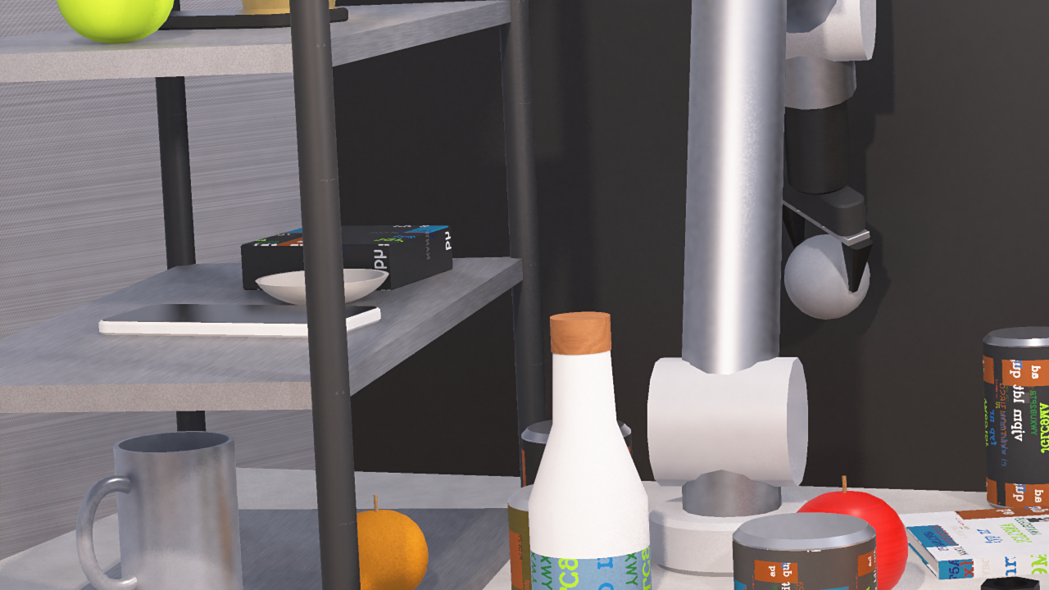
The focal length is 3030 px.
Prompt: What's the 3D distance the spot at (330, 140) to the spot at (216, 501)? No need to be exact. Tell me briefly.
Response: The spot at (330, 140) and the spot at (216, 501) are 33 cm apart.

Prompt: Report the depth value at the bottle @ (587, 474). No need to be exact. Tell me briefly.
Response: Along the camera's viewing axis, the bottle @ (587, 474) is 149 cm out.

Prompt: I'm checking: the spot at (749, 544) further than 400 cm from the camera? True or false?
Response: false

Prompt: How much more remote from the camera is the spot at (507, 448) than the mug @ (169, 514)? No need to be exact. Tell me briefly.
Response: Measured from the camera, the spot at (507, 448) sits behind the mug @ (169, 514) by 77 cm.

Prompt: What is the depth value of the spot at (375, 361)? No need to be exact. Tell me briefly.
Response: The spot at (375, 361) appears at a camera distance of 168 cm.

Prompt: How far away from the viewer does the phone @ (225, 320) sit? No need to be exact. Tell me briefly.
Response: The camera is separated from the phone @ (225, 320) by 177 cm.

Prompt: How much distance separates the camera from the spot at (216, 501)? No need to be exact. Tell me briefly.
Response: The distance between the lens and the spot at (216, 501) is 181 cm.

